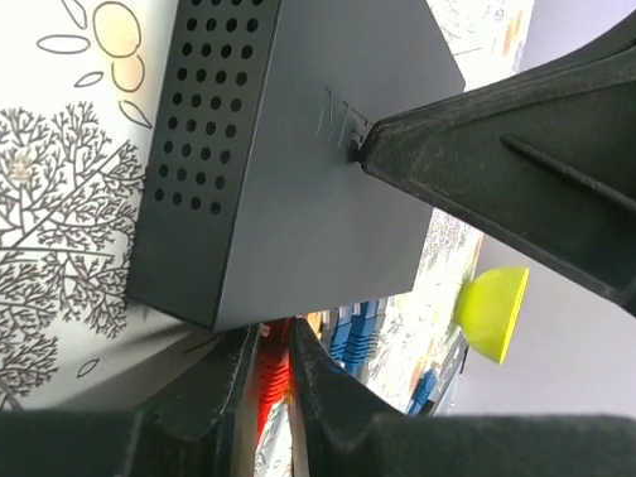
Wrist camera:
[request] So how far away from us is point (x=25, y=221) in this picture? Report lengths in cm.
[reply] Somewhere near 8.1 centimeters.
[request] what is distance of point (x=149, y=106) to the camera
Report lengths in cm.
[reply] Point (x=149, y=106) sits about 10.0 centimeters away.
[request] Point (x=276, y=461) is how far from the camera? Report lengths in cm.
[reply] Maybe 20.3 centimeters.
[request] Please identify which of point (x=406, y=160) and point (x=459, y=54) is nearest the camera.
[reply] Looks like point (x=406, y=160).
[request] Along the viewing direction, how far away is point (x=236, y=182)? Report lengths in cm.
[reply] Looks like 9.4 centimeters.
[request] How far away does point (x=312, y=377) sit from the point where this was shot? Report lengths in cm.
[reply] The camera is 9.3 centimeters from point (x=312, y=377).
